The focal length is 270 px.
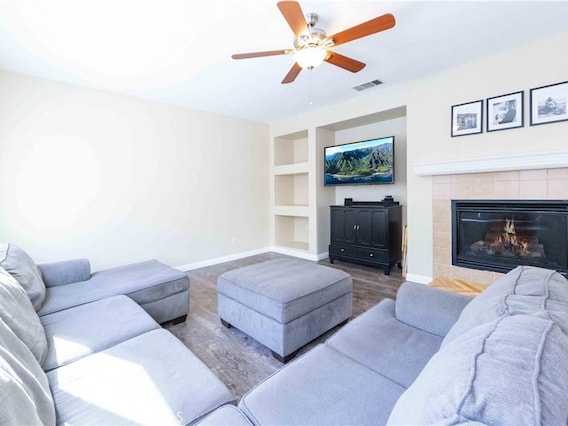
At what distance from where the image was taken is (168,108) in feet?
13.4

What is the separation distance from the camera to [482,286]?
2.53 metres

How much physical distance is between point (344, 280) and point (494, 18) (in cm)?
248

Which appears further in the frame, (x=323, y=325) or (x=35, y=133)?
(x=35, y=133)

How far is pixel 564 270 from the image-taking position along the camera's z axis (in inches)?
101

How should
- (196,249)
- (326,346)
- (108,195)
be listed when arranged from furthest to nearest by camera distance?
1. (196,249)
2. (108,195)
3. (326,346)

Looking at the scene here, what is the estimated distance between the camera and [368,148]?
13.8 feet

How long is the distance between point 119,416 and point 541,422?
1.15 meters

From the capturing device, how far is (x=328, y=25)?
2.30m

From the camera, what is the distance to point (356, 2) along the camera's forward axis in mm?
2015

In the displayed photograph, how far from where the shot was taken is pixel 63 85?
3.25 meters

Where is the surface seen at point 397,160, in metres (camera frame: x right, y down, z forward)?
(1.83, -0.85, 4.39)

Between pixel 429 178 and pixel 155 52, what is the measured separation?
331cm

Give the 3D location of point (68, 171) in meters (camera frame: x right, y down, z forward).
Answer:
(-2.56, -0.49, 3.31)

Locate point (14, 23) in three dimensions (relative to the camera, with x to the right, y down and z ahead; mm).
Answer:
(-2102, -1479, 2175)

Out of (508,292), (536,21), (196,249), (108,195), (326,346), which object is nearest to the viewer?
(508,292)

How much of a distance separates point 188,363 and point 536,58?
3.84 meters

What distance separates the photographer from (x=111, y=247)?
3.64 m

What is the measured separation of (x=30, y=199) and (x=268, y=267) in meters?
2.81

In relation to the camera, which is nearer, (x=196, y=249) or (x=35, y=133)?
(x=35, y=133)

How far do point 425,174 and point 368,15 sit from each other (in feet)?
6.30

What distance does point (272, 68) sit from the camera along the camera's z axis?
3.01m

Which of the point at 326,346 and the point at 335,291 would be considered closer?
the point at 326,346
